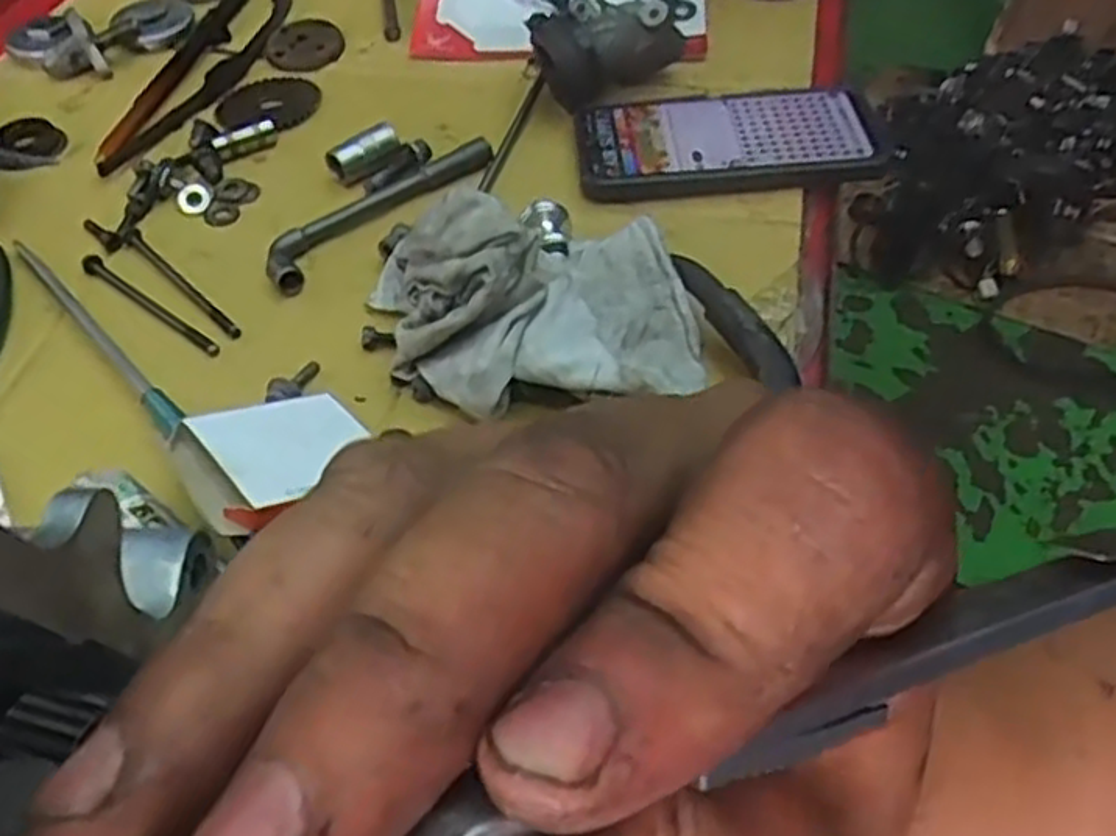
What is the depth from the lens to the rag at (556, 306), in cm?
42.0
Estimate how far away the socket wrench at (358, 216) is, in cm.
51.2
